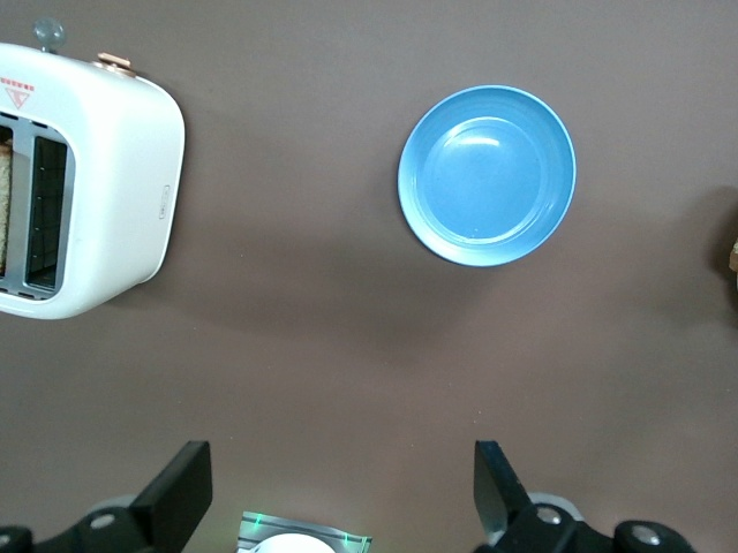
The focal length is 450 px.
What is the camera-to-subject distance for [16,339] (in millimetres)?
571

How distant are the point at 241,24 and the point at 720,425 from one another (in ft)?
2.631

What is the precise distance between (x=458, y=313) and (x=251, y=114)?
0.342 m

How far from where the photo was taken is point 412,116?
0.503 m

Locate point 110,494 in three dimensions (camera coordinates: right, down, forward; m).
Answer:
(-0.381, 0.310, 0.642)

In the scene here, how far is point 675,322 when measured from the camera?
577 mm

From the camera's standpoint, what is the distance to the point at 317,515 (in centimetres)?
65.6

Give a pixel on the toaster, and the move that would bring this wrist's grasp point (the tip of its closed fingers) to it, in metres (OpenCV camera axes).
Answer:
[92, 172], offset (-0.217, -0.151, 0.194)

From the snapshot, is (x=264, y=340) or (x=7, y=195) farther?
(x=264, y=340)

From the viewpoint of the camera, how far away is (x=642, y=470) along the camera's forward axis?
64.1cm

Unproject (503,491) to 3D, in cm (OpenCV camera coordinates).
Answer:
(3.4, 5.5, 11.7)

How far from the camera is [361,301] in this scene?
56.3cm

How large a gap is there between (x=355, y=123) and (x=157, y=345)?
375 mm

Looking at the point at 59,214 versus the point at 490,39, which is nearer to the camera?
the point at 59,214

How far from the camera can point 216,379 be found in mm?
591

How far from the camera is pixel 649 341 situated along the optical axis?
584 millimetres

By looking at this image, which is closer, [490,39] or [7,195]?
[7,195]

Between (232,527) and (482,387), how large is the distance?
426 mm
